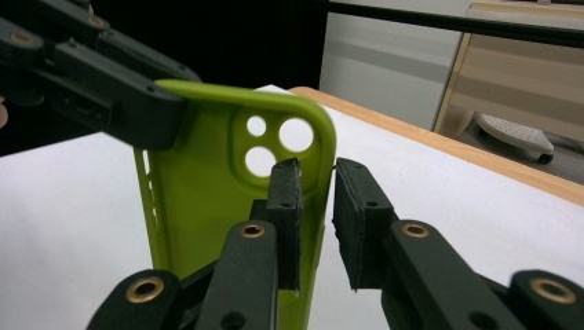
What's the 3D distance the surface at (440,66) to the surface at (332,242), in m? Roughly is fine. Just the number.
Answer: 1.34
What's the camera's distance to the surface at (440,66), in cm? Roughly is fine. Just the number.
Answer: 135
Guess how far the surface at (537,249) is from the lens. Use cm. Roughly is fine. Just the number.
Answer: 28
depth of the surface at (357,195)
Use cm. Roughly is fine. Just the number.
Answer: 8
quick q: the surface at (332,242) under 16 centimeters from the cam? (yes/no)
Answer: no
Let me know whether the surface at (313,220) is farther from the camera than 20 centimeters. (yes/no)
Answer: no
